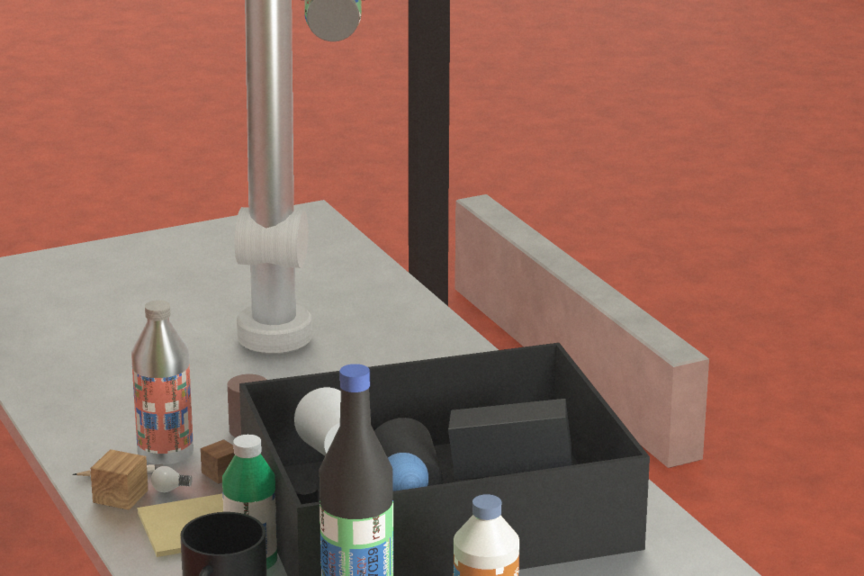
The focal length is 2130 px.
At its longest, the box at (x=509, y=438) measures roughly 14 centimeters.
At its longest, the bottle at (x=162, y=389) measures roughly 20 centimeters.
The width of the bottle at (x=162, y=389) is 7 centimeters.
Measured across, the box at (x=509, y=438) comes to 8 centimeters.
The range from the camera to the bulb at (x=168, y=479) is 251 centimeters.
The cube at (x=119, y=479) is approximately 7 centimeters in width.
